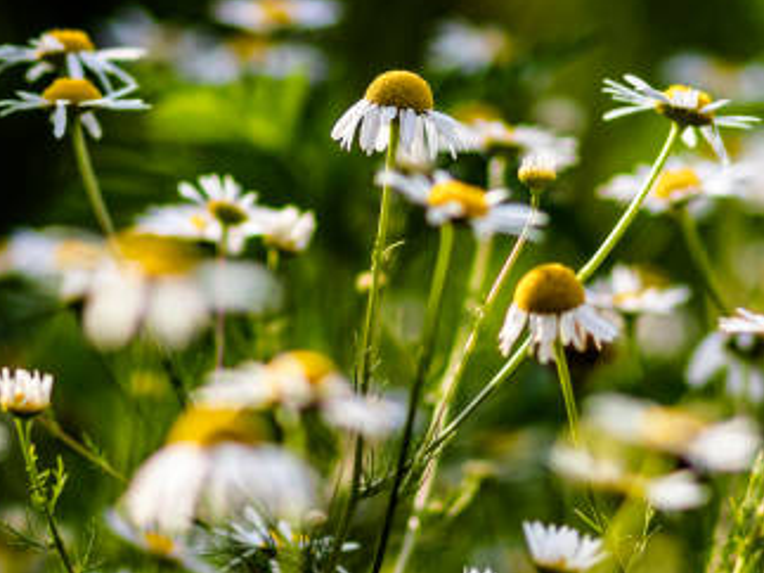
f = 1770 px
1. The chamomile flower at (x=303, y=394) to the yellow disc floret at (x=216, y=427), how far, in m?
0.013 m
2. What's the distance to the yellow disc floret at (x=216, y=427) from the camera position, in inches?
7.0 in
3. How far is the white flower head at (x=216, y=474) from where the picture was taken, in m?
0.175 m
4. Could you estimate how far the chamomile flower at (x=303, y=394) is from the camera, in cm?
18.8 cm
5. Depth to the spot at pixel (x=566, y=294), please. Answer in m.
0.206 m
